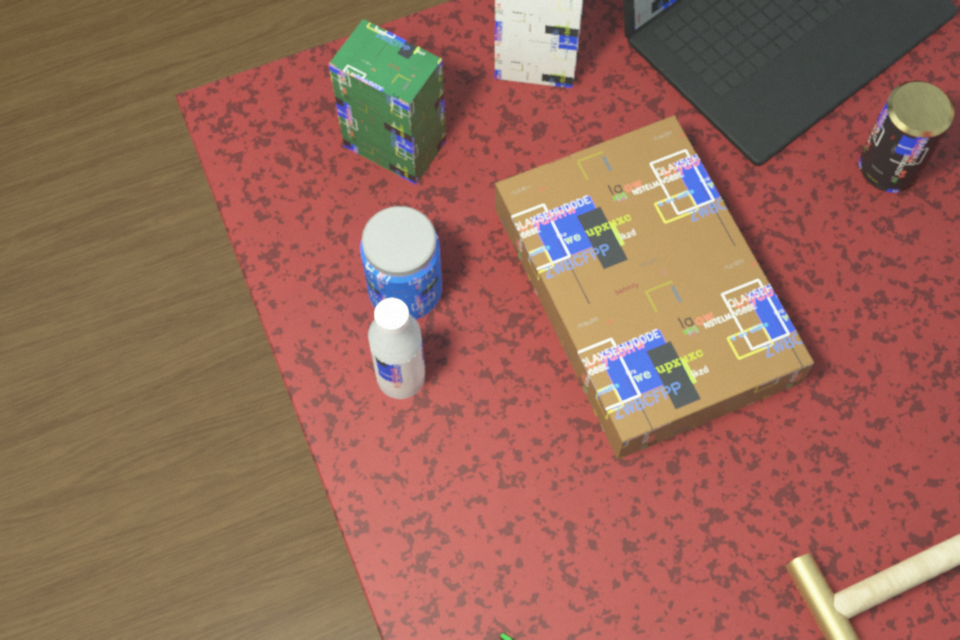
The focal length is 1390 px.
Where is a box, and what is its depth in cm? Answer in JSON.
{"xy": [389, 100], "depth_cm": 135.1}
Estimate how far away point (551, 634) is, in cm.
129.3
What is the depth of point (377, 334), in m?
1.274
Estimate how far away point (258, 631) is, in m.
2.213
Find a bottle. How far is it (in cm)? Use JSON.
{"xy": [397, 350], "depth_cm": 127.9}
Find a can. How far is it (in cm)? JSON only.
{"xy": [905, 136], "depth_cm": 137.6}
